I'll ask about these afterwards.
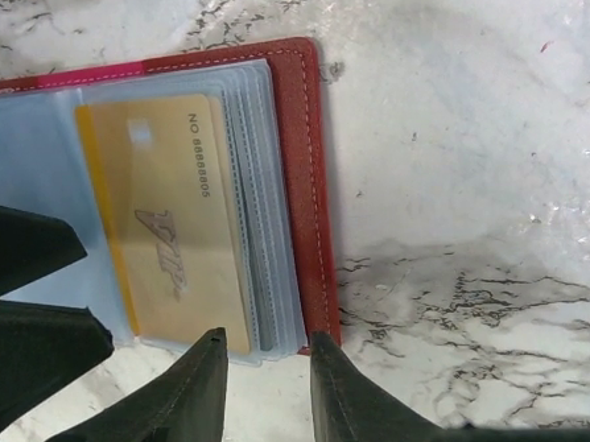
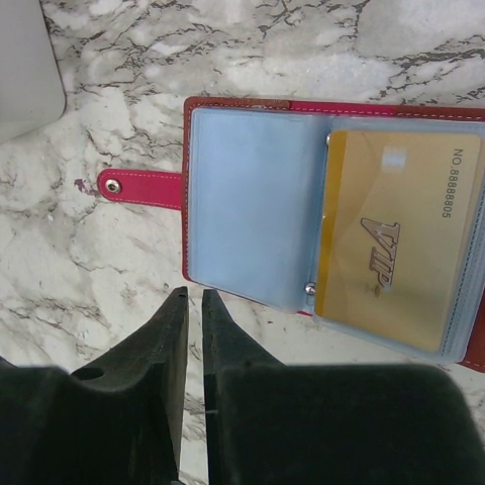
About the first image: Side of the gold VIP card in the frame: left.
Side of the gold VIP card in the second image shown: right.
